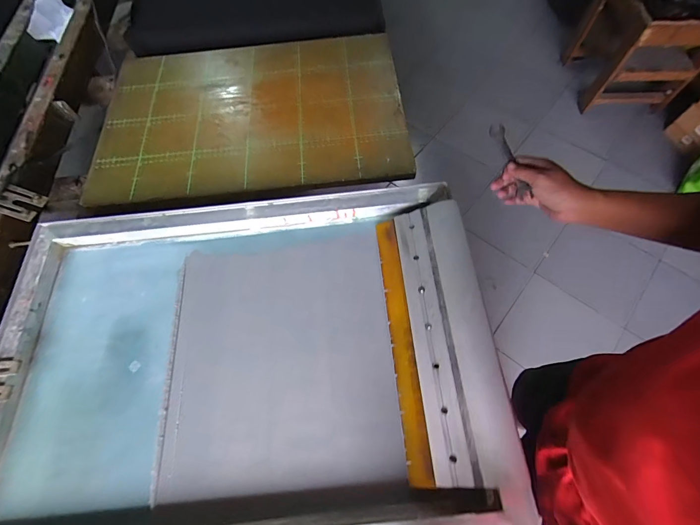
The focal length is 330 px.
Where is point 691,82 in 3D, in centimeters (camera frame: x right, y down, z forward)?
(162.3, -85.7, 155.3)

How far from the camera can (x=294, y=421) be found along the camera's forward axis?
41.4 cm

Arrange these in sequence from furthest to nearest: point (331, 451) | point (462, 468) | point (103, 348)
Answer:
1. point (103, 348)
2. point (331, 451)
3. point (462, 468)

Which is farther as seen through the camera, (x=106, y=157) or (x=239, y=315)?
(x=106, y=157)

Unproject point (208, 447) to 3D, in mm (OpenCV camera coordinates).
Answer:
(-172, 226, 398)

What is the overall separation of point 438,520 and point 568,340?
4.680 ft

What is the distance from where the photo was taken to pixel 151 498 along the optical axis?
383mm

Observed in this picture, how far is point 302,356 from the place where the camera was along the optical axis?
45.1 cm

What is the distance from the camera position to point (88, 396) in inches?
17.28

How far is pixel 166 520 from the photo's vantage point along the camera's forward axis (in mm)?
383

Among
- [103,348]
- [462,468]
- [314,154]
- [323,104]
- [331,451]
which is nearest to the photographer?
[462,468]

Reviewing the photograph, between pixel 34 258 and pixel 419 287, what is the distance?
0.578m

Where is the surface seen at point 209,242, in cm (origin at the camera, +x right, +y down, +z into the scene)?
(-22.8, -3.3, 53.1)

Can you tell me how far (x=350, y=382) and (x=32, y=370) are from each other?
1.424 ft

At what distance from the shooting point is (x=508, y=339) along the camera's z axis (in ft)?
4.956

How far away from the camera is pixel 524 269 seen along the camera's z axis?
4.833ft

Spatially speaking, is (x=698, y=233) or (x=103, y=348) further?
(x=103, y=348)

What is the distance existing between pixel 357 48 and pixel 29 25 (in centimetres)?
74.8

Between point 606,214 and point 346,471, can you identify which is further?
point 606,214

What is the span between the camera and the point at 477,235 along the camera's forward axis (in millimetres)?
1490

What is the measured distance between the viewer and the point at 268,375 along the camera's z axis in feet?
1.436

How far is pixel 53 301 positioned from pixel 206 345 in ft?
0.852

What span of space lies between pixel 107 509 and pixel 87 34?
901 millimetres
